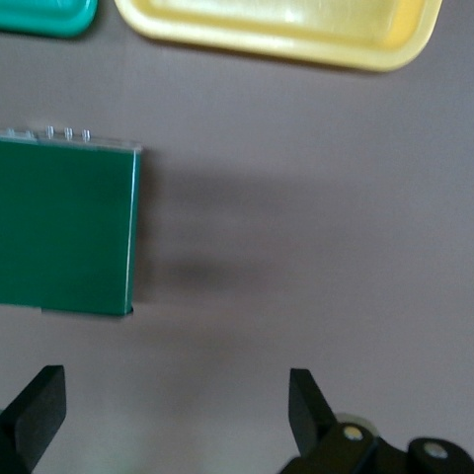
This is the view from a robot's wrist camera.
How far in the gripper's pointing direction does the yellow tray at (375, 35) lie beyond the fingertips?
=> Approx. 198 millimetres.
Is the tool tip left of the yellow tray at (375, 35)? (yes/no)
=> yes
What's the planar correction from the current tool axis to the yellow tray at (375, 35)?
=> Right 164 millimetres and up 219 millimetres.
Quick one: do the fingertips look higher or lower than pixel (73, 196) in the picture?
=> Lower.
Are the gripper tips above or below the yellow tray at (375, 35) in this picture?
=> Below.
